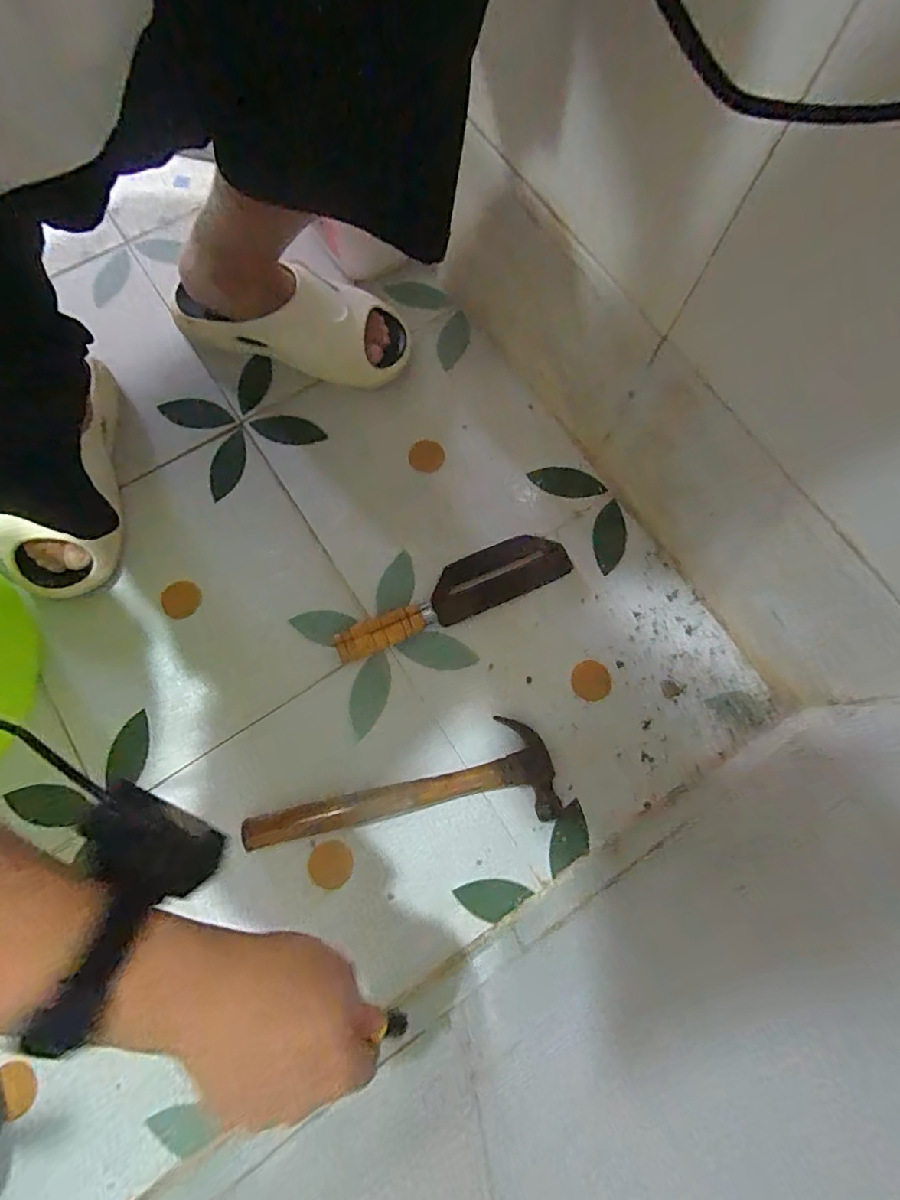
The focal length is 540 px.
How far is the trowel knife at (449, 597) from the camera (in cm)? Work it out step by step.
Opposite edges: (334, 645), (563, 546)
Real size across the line of sight ≈ 25.6 cm
Apparent size = √((563 − 334)² + (645 − 546)²) = 249 px
Depth = focal length × real size / apparent size = 540 × 25.6 / 249 = 55.5 cm
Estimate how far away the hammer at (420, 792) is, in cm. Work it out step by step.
Opposite edges: (241, 823), (555, 790)
Real size across the line of sight ≈ 29.3 cm
Apparent size = √((555 − 241)² + (823 − 790)²) = 316 px
Depth = focal length × real size / apparent size = 540 × 29.3 / 316 = 50.1 cm
